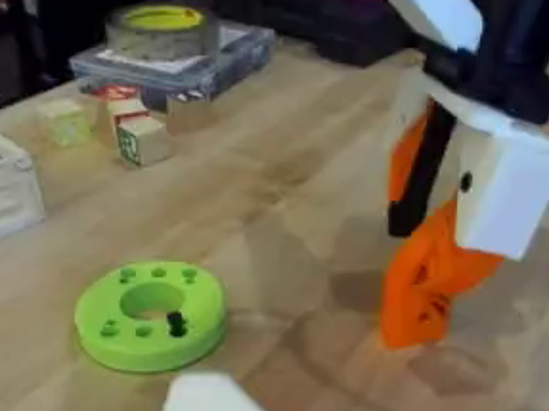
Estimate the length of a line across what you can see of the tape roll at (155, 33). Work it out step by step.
Actual size ~ 10.6 cm
Edge pixels: (108, 32), (217, 32)
Size in the image = 217 - 108 = 109 px
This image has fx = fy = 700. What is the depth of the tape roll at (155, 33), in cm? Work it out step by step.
Distance from the camera = focal length * actual size / size in the image = 700 * 10.6 / 109 = 68.1 cm
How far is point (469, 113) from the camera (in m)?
0.33
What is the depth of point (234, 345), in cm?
42.0
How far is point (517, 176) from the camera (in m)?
0.33
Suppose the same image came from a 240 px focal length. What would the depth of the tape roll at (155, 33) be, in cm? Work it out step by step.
Distance from the camera = focal length * actual size / size in the image = 240 * 10.6 / 109 = 23.3 cm
